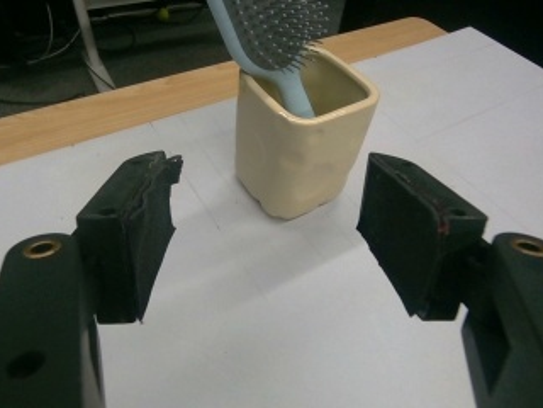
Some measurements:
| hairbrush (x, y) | (274, 33) |
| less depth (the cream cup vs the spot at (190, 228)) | cream cup |
